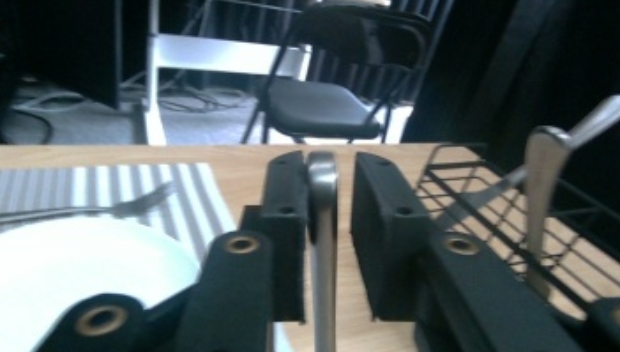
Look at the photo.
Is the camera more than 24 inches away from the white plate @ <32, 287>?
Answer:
no
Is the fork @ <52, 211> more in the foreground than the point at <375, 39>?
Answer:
yes
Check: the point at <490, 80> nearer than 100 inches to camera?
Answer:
yes
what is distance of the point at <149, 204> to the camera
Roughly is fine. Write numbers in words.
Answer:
sixteen inches
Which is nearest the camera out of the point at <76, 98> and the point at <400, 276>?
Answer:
the point at <400, 276>
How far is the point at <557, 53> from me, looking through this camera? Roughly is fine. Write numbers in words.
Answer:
fifty-five inches
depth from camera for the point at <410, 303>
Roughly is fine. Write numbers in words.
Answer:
three inches
